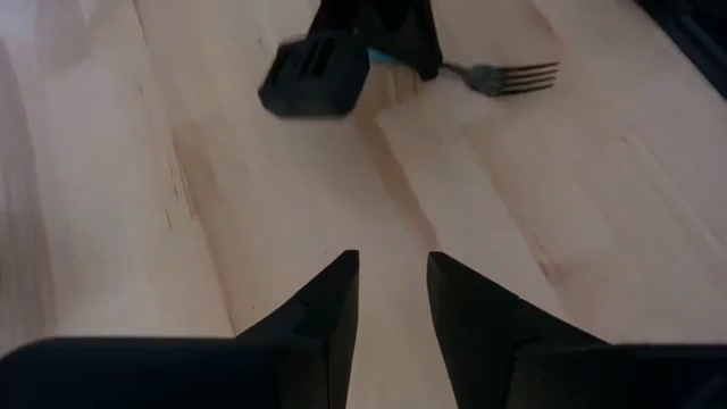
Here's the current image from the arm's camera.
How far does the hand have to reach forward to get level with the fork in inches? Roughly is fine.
Approximately 7 inches.

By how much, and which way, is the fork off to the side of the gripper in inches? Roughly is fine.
3 inches to the right.

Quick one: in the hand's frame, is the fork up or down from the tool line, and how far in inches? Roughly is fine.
2 inches up.

